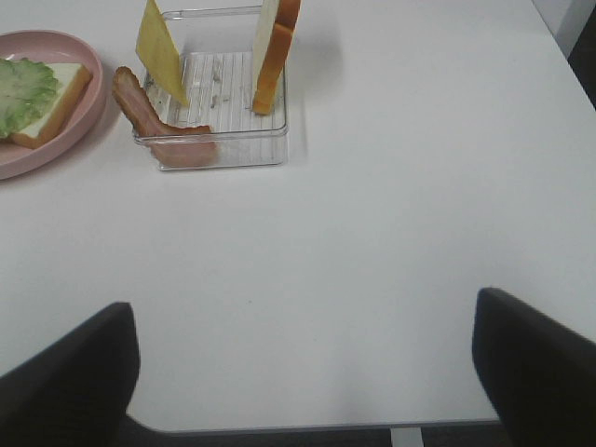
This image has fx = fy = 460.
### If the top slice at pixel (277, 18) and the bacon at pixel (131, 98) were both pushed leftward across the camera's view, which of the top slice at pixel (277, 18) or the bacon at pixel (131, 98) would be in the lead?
The bacon

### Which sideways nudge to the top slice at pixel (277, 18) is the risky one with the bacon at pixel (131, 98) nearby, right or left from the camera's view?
Left

